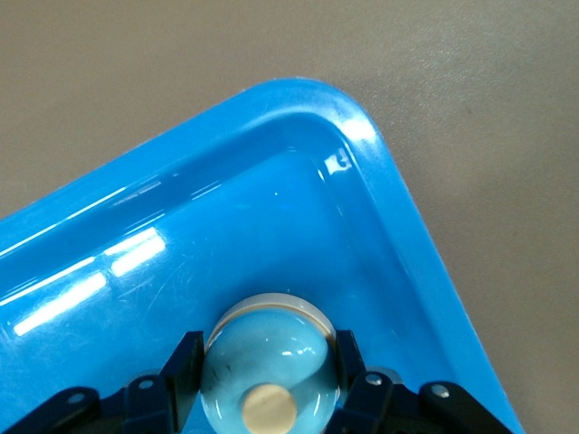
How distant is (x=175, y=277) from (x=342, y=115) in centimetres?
10.5

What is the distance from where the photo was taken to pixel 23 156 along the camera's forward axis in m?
0.167

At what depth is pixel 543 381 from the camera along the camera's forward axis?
170mm

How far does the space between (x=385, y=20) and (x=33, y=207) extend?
6.61 inches

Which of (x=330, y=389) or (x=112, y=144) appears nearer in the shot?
(x=330, y=389)

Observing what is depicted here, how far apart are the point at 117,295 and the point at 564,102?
0.745 ft

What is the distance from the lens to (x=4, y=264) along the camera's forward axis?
0.453 ft

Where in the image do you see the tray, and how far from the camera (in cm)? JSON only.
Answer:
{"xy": [380, 182], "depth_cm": 13.1}

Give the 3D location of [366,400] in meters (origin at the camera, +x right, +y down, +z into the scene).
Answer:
(0.022, 0.053, 0.101)

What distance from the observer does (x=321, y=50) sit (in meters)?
0.161

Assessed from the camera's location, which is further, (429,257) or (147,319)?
(147,319)

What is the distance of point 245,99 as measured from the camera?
0.128 meters

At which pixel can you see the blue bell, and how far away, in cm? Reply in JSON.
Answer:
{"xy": [270, 360], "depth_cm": 13.1}

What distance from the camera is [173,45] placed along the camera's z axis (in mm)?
163

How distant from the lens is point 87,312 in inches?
6.54

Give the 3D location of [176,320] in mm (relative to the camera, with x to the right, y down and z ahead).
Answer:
(-55, 49, 166)

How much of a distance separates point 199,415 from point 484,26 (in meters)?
0.227

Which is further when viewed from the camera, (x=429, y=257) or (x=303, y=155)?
(x=303, y=155)

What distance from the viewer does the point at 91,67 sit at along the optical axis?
0.537ft
